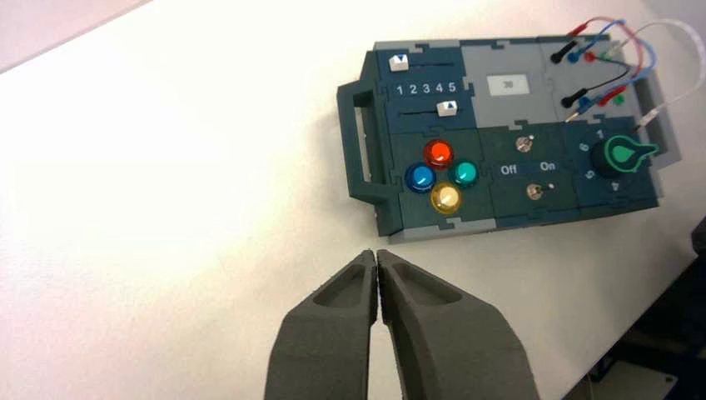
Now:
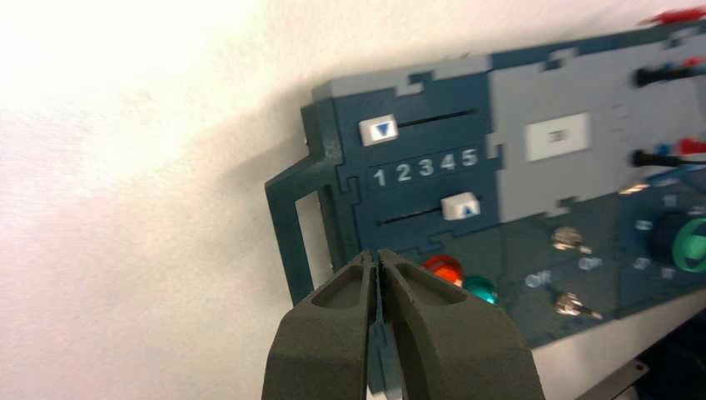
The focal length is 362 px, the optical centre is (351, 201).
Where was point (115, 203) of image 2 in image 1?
[160, 235]
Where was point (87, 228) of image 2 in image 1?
[143, 253]
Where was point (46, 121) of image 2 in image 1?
[125, 190]
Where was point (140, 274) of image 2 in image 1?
[174, 283]
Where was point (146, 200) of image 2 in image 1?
[180, 231]
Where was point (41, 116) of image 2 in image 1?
[123, 187]
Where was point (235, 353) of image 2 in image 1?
[242, 344]
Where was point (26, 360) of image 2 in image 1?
[98, 353]
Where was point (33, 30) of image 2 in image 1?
[124, 143]
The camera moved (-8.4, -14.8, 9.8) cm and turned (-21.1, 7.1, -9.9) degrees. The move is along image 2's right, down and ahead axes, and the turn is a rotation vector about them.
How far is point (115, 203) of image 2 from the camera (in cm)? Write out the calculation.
Same point in image 1: (160, 235)
Lens distortion: small
Without the rotation = (160, 235) rotated by (21.1, -7.1, 9.9) degrees = (94, 53)
Parallax in y = 53 − 203 = -150 px
Pixels from centre = 53 − 201 = -148 px
Depth = (focal length × move down − pixels from centre × move ahead) ÷ parallax = (362 × (-14.8) − (-148) × 9.8) ÷ (-150) = (-5357.6 − (-1450.4)) ÷ (-150) = -3907.2 ÷ (-150) = 26.0 cm
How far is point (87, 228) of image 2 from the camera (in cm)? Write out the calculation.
Same point in image 1: (143, 253)
Lens distortion: small
Without the rotation = (143, 253) rotated by (21.1, -7.1, 9.9) degrees = (75, 71)
Parallax in y = 71 − 228 = -157 px
Pixels from centre = 71 − 201 = -130 px
Depth = (focal length × move down − pixels from centre × move ahead) ÷ parallax = (362 × (-14.8) − (-130) × 9.8) ÷ (-157) = (-5357.6 − (-1274)) ÷ (-157) = -4083.6 ÷ (-157) = 26.0 cm
